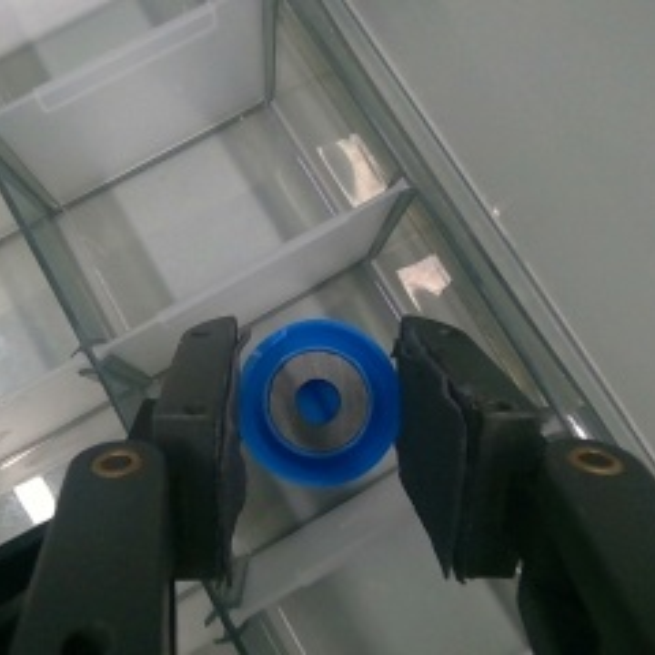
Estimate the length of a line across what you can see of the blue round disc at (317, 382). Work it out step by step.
True size: about 2.5 cm
Opposite edges: (317, 320), (317, 487)
Size in pixels = 487 - 320 = 167 px
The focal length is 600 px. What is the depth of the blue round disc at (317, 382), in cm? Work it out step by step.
Depth = focal length * true size / size in pixels = 600 * 2.5 / 167 = 9.0 cm
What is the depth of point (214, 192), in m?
0.15
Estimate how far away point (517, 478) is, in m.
0.07
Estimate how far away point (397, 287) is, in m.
0.14
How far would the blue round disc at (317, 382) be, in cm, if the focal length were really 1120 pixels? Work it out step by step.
Depth = focal length * true size / size in pixels = 1120 * 2.5 / 167 = 16.8 cm
